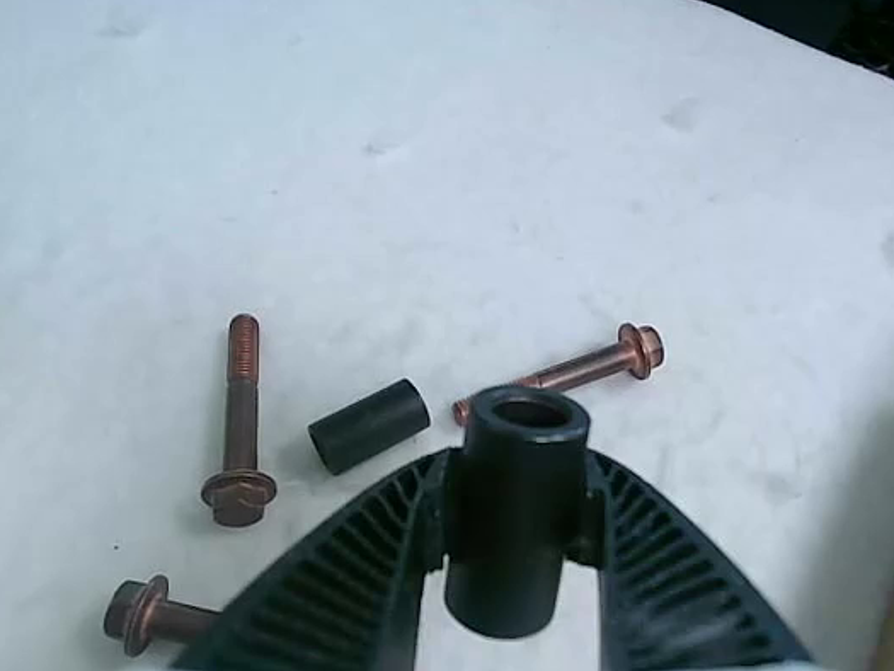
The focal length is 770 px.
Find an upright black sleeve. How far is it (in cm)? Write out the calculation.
Pixel: (521, 510)
Endpoints: (521, 387), (521, 637)
Size in pixels = 637 - 387 = 250 px
True size: about 4.4 cm
Depth = focal length * true size / size in pixels = 770 * 4.4 / 250 = 13.6 cm
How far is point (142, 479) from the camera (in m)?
0.244
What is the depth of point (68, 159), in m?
0.328
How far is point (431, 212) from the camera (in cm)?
33.2
